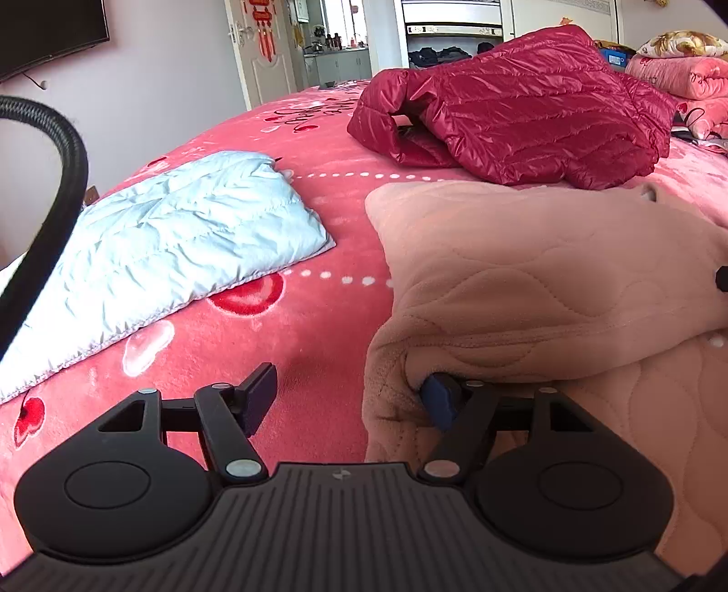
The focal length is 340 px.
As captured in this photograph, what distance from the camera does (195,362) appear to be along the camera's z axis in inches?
7.08

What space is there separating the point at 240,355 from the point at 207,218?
11.1 centimetres

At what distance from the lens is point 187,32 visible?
153.5cm

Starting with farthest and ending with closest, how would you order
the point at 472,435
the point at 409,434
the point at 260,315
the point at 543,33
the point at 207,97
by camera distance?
1. the point at 207,97
2. the point at 543,33
3. the point at 260,315
4. the point at 409,434
5. the point at 472,435

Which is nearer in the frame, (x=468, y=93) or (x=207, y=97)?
(x=468, y=93)

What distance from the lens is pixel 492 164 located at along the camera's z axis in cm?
29.5

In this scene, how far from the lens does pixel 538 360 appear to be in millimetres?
106

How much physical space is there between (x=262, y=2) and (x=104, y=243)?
3.013 metres

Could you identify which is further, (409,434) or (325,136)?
(325,136)

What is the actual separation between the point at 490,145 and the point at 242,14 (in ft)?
8.760

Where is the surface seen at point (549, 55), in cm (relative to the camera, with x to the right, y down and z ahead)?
(33.7, -38.0, 37.7)

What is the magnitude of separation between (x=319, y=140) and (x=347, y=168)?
15.5 centimetres

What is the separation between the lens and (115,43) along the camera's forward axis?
1.102 metres

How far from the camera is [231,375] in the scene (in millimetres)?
171

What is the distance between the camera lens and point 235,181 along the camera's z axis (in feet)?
0.834

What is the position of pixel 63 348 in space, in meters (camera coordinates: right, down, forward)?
(-0.202, 0.045, 0.176)

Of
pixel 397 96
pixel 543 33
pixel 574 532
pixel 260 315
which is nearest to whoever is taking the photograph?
pixel 574 532

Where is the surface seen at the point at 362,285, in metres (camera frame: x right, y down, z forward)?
(0.011, -0.001, 0.214)

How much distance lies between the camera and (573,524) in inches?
1.44

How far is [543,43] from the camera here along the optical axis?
1.244 ft

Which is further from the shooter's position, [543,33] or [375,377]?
[543,33]

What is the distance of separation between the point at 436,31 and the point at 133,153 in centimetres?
208.0

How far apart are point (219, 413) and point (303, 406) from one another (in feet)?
0.253
